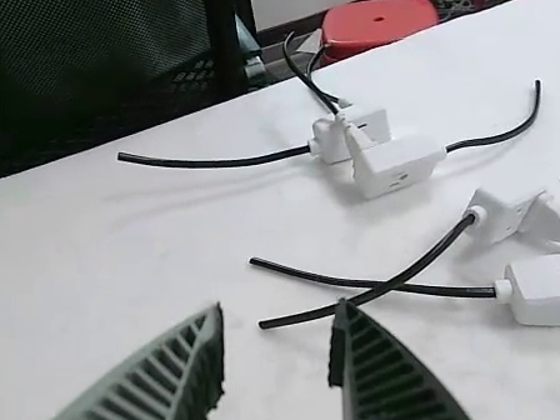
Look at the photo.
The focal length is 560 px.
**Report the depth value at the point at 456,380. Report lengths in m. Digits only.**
0.249

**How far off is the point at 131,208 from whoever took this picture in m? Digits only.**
0.388

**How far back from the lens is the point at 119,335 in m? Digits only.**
0.298

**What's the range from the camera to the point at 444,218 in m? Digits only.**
0.331

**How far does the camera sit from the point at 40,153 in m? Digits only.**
0.713

